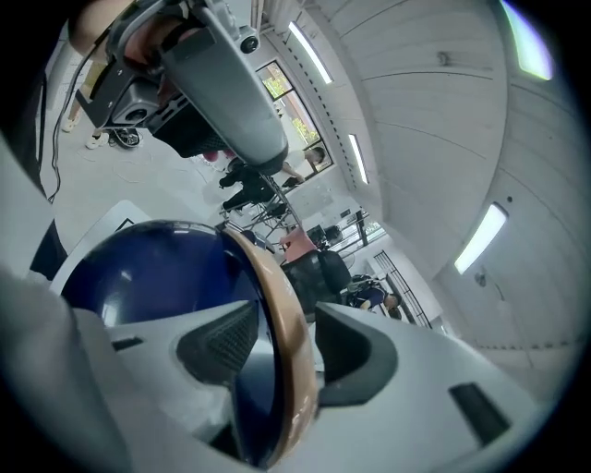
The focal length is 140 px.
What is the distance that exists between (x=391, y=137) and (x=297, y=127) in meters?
2.523

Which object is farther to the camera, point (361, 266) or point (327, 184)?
point (361, 266)

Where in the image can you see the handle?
(286, 314)

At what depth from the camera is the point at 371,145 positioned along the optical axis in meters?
1.969

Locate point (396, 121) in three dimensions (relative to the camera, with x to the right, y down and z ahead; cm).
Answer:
(144.6, -151.6, 128.1)

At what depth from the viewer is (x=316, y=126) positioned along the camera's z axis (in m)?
3.164

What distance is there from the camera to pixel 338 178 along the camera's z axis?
4051mm

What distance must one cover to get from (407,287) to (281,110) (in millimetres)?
8671

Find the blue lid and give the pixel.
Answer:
(156, 269)

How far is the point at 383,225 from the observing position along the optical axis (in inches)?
130.84

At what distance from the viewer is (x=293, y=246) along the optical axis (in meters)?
2.650

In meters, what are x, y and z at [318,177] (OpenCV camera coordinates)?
(0.879, -1.697, 3.965)

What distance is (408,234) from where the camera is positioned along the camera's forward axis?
2.566 m

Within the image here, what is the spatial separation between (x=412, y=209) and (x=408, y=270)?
5.588m

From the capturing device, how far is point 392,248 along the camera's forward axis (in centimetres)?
643.2

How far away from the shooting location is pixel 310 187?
162.08 inches

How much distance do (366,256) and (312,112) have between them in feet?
22.361

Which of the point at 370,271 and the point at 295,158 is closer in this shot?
the point at 295,158

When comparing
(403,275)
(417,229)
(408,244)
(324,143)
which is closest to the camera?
(417,229)
